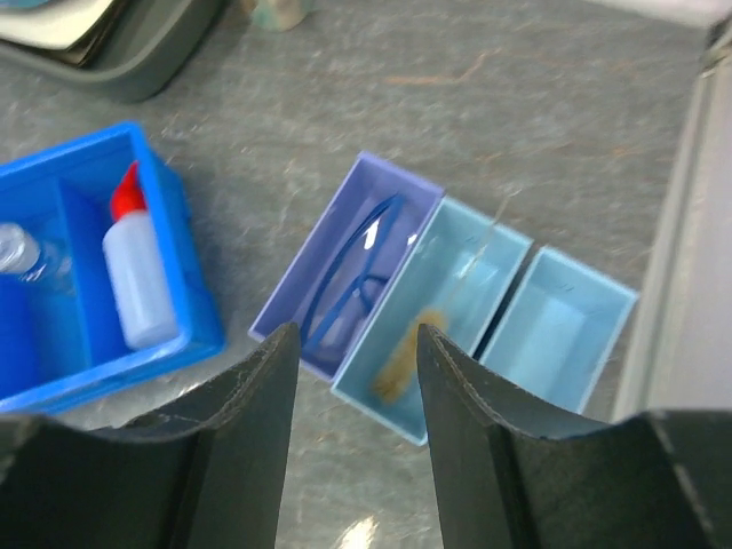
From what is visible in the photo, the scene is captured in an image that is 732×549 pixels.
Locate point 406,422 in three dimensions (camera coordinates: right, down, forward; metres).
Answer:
(0.034, 0.118, 0.357)

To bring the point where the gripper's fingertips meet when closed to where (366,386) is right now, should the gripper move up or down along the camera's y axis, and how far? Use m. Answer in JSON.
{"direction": "down", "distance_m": 0.067}

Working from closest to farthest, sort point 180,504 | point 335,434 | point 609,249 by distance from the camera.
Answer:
1. point 180,504
2. point 335,434
3. point 609,249

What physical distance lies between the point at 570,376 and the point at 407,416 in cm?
13.1

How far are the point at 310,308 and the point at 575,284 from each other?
218 mm

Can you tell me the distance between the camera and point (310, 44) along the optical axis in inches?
18.77

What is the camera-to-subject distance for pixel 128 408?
390 mm

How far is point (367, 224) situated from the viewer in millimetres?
407

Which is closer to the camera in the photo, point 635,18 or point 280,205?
point 280,205

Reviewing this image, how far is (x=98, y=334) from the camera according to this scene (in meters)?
0.360

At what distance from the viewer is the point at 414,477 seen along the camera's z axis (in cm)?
36.4

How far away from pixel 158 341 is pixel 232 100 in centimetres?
26.1

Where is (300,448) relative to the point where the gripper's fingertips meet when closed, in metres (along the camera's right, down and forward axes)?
(-0.052, 0.125, 0.225)

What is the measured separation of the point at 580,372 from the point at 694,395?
0.311ft

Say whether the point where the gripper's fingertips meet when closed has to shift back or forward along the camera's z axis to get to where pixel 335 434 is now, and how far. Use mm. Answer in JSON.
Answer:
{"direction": "forward", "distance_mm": 227}

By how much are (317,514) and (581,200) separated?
14.23 inches

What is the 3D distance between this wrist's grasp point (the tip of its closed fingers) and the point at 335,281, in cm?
25.6

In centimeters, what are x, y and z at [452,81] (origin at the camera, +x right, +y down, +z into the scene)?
(9.0, -19.8, 45.6)

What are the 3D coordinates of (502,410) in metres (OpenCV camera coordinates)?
(0.024, 0.024, 0.079)

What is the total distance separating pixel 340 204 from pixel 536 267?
0.542ft

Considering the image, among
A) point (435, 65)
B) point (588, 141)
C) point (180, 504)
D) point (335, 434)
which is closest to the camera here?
point (180, 504)

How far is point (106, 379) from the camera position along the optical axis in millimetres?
322

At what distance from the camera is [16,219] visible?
1.354ft

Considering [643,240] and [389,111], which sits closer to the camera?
[643,240]

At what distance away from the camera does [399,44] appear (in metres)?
0.471

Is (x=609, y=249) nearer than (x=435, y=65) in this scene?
Yes

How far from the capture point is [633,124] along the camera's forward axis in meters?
0.433
